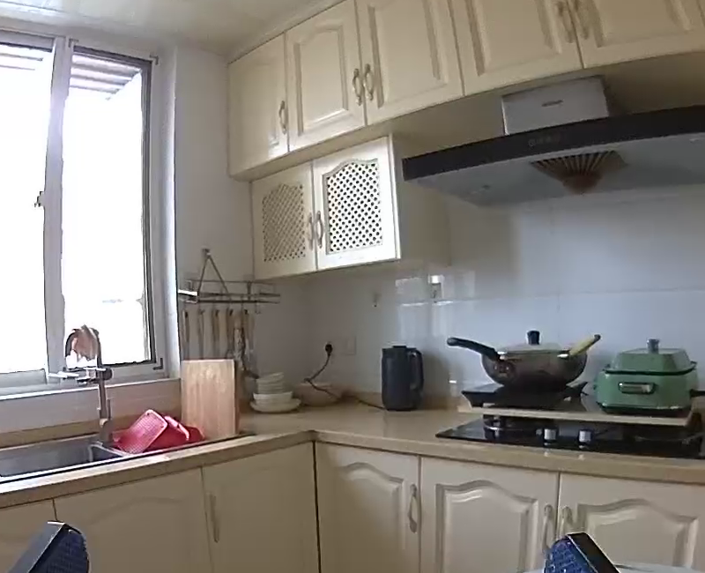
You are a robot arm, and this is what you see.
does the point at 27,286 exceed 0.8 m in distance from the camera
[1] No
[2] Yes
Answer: 2
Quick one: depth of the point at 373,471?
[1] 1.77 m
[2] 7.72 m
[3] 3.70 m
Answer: 1
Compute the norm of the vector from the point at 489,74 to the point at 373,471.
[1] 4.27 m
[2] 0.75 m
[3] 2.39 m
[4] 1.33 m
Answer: 4
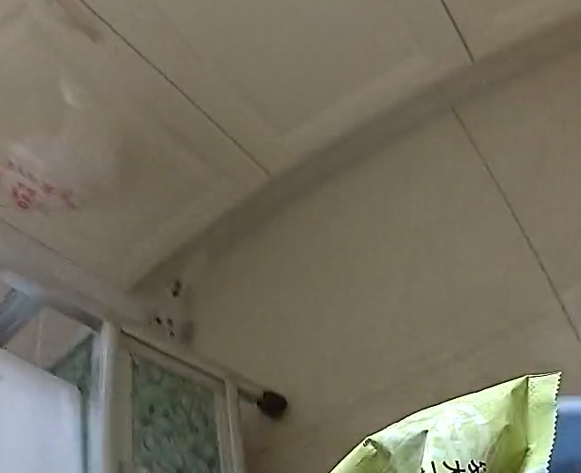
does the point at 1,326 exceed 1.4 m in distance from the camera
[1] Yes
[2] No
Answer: 2
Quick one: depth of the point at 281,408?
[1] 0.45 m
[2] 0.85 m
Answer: 2
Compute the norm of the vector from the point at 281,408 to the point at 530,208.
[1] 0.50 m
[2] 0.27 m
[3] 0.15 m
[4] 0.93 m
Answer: 1
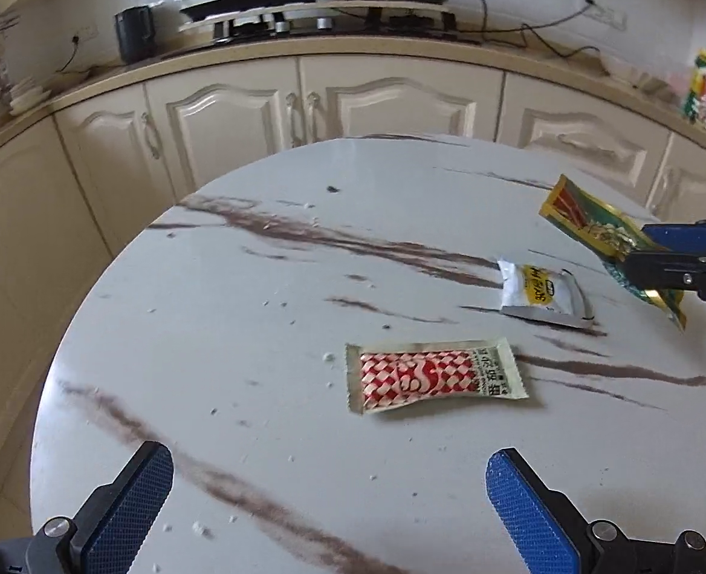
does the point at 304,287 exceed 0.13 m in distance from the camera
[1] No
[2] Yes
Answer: 2
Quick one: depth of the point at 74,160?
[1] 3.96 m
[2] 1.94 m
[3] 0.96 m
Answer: 3
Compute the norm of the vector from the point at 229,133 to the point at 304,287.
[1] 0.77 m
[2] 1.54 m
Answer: 1
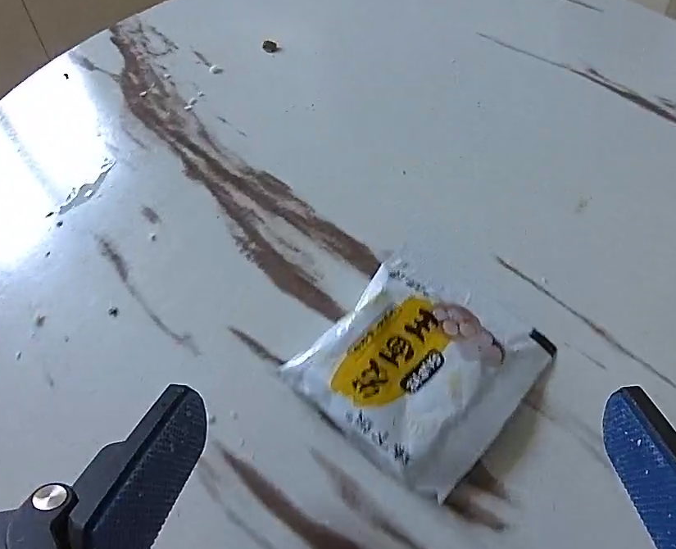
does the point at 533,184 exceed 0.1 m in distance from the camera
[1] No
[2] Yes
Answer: 2
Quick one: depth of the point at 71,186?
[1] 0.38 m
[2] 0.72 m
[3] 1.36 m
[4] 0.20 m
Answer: 4
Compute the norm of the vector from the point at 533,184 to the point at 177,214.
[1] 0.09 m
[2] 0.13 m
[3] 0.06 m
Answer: 2
